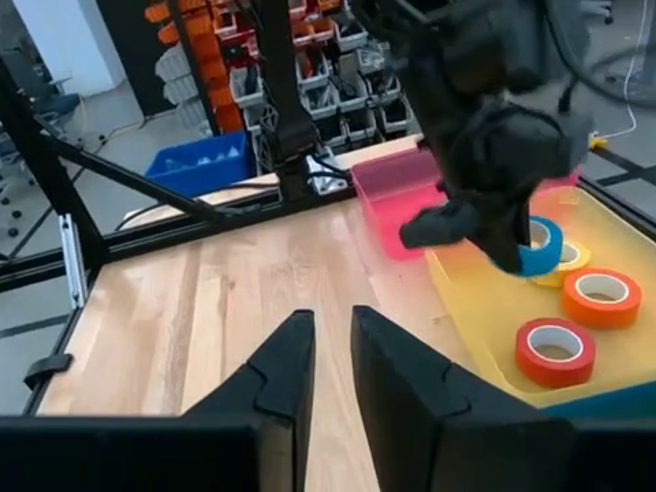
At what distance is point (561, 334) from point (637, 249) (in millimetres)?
132

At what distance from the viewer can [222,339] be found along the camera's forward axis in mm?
526

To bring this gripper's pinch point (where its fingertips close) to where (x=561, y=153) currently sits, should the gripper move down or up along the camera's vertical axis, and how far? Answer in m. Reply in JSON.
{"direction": "up", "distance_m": 0.085}

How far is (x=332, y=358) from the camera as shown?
1.545 feet

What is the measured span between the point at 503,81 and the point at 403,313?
0.917 feet

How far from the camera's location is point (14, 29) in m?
4.09

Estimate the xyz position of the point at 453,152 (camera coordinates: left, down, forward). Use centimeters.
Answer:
(-9.8, -7.4, 36.2)

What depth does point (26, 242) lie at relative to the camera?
2883 millimetres

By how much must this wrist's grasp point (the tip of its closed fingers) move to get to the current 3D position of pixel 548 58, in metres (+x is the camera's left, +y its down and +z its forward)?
(-0.135, -0.135, 0.175)

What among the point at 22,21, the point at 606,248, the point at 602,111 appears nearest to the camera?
the point at 606,248

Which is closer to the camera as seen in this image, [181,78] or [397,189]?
[397,189]

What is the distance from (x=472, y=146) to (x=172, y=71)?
2634 mm

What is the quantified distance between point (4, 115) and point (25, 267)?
11.46 inches

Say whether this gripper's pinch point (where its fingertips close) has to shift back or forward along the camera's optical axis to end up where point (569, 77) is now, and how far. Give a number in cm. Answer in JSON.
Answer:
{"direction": "forward", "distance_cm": 18.6}

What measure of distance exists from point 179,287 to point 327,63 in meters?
1.93

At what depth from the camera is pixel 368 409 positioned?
3.55 inches

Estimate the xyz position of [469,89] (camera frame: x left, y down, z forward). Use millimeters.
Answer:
(-99, -111, 323)

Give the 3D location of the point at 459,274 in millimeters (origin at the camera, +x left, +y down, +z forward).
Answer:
(-156, 34, 545)

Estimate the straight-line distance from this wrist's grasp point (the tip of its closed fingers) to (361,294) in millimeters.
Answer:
442

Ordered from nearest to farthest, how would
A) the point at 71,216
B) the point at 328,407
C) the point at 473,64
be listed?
1. the point at 473,64
2. the point at 328,407
3. the point at 71,216

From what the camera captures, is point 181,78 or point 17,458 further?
point 181,78

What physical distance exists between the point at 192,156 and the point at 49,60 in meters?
3.09

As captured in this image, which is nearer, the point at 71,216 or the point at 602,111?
the point at 71,216

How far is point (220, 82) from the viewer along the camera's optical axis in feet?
8.51

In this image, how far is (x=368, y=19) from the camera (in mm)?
348

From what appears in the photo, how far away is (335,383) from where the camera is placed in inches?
17.47

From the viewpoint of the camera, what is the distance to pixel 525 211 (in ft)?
1.29
